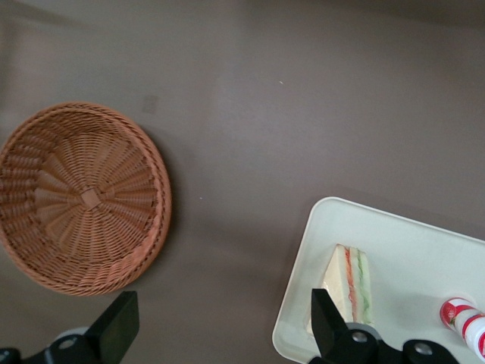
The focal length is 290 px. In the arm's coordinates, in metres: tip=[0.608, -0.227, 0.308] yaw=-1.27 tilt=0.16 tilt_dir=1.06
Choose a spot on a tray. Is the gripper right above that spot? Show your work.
Tray: at (423, 265)
Spot straight below the gripper: (257, 209)
Error right in the picture ≈ 0.250 m
Error up in the picture ≈ -0.084 m
Picture right, in the arm's axes = (cos(yaw), sin(yaw)) = (cos(-1.27), sin(-1.27)) = (0.296, -0.955)
Picture up, in the arm's axes = (-sin(yaw), cos(yaw)) = (0.955, 0.296)
Move = error right * picture right + error up * picture up = 0.250 * (0.296, -0.955) + (-0.084) * (0.955, 0.296) = (-0.006, -0.264) m
New position = tip + move = (0.608, -0.227) + (-0.006, -0.264) = (0.602, -0.491) m
Distance to move = sqrt((-0.006)^2 + (-0.264)^2) = 0.264 m
Lined up (within 0.02 m)? 0.264 >= 0.02, so no
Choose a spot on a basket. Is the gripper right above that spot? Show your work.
Basket: at (86, 201)
Spot straight below the gripper: (257, 209)
Error right in the picture ≈ -0.281 m
Error up in the picture ≈ 0.014 m
Picture right, in the arm's axes = (cos(yaw), sin(yaw)) = (cos(-1.27), sin(-1.27)) = (0.296, -0.955)
Picture up, in the arm's axes = (-sin(yaw), cos(yaw)) = (0.955, 0.296)
Move = error right * picture right + error up * picture up = -0.281 * (0.296, -0.955) + 0.014 * (0.955, 0.296) = (-0.070, 0.272) m
New position = tip + move = (0.608, -0.227) + (-0.070, 0.272) = (0.538, 0.045) m
Distance to move = sqrt((-0.070)^2 + 0.272^2) = 0.281 m
Lined up (within 0.02 m)? 0.281 >= 0.02, so no
